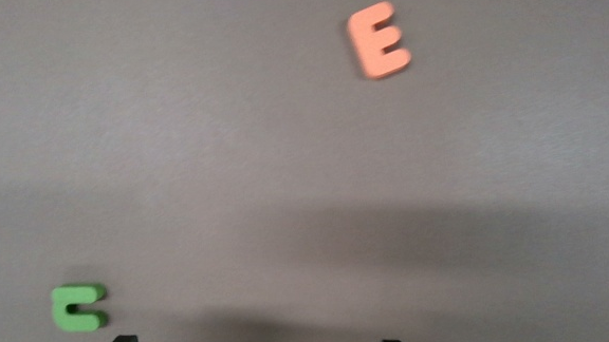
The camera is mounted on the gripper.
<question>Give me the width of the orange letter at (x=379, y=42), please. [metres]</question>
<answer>0.023 metres</answer>
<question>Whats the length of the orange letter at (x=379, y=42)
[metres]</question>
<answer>0.033 metres</answer>
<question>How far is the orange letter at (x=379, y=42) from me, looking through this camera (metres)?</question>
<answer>0.192 metres</answer>
